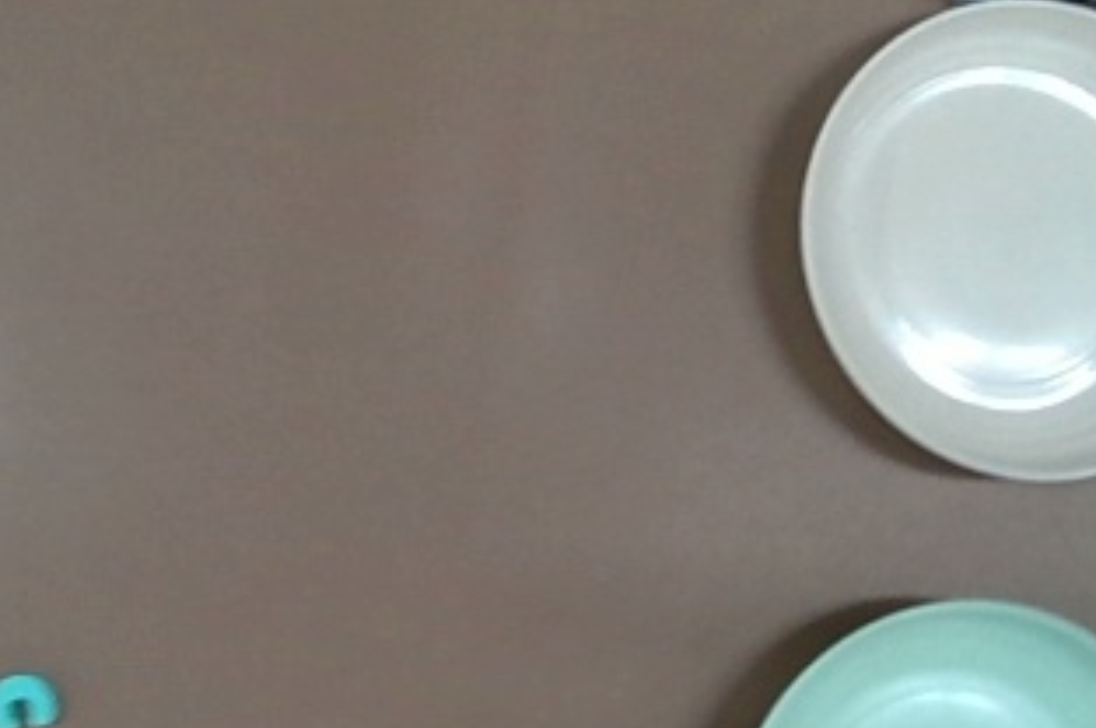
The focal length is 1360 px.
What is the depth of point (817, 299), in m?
0.539
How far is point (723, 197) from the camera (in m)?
0.563
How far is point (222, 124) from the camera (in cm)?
54.8
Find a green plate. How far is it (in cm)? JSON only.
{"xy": [978, 719], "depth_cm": 55.1}
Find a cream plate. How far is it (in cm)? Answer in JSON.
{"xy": [1034, 211], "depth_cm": 57.1}
